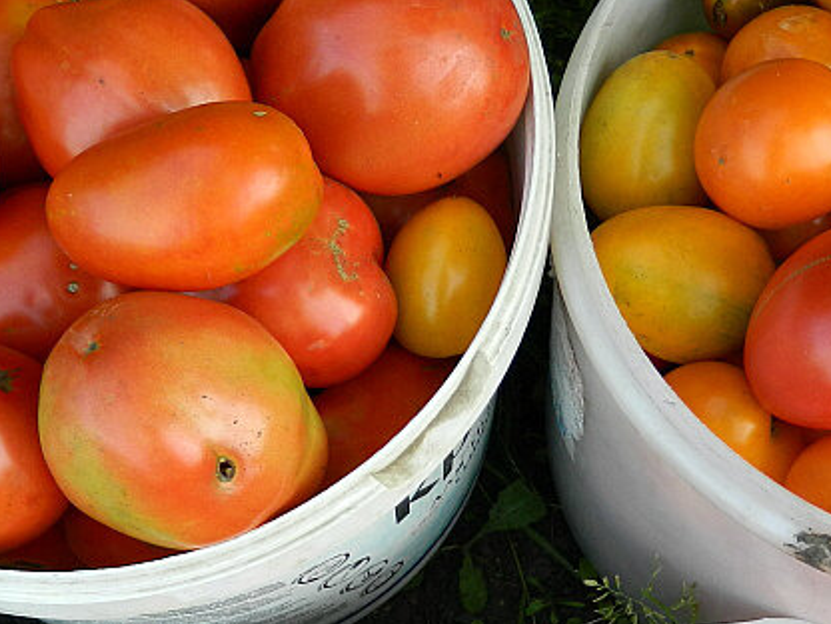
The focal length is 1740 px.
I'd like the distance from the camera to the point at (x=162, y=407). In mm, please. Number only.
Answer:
498
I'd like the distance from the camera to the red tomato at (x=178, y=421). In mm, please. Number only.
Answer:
500
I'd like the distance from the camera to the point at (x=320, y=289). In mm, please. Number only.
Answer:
548
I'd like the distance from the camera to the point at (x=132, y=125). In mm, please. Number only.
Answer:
525
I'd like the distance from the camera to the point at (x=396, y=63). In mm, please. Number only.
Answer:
540
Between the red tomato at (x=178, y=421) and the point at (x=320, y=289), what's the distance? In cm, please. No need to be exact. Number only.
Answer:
8
